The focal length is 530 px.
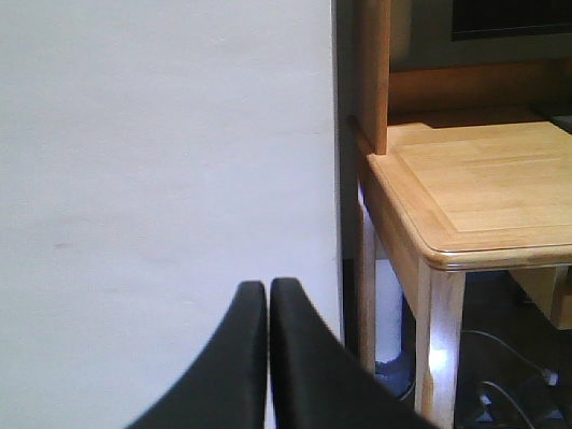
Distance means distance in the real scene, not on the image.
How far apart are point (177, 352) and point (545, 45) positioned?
0.88 meters

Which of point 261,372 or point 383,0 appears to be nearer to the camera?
point 261,372

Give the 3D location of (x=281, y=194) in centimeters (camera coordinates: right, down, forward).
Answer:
(-0.7, -3.2, 83.5)

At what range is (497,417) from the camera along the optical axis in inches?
48.34

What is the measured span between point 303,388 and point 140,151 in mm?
758

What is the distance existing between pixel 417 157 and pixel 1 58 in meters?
0.61

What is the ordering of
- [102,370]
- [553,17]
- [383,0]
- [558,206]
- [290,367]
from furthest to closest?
[102,370] > [553,17] > [383,0] > [558,206] > [290,367]

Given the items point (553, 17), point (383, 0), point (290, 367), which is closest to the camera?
point (290, 367)

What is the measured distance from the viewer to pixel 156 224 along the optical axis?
847 millimetres

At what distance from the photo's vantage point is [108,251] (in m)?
0.86

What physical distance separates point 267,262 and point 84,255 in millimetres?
297

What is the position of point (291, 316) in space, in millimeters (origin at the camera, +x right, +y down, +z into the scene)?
(1, 19, 101)

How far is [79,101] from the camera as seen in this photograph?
75.7 cm

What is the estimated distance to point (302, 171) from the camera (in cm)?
82.1

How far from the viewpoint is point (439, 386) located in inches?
25.90

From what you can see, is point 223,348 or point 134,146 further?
point 134,146

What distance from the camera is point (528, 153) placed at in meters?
0.78

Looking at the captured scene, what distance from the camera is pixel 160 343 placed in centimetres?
94.9

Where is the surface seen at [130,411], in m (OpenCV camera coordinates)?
(-0.290, 0.366, 1.015)

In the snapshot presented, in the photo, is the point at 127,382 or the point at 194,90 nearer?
the point at 194,90

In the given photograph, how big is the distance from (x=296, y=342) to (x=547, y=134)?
0.87 m

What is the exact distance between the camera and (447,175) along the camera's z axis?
0.72 metres

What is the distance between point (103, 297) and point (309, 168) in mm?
409
